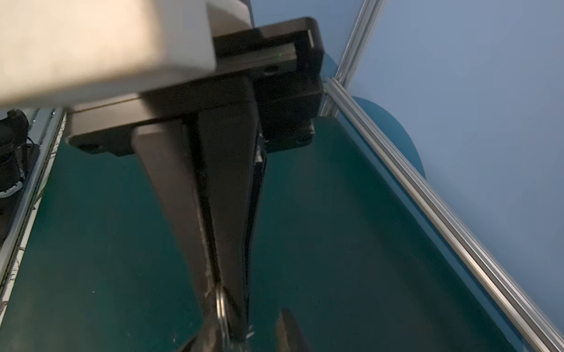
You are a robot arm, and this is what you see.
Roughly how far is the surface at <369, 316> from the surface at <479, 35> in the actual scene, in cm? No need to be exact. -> 50 centimeters
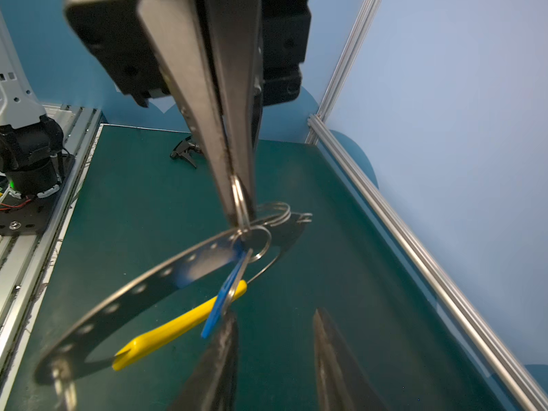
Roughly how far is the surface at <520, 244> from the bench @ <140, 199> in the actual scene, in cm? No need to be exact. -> 73 centimeters
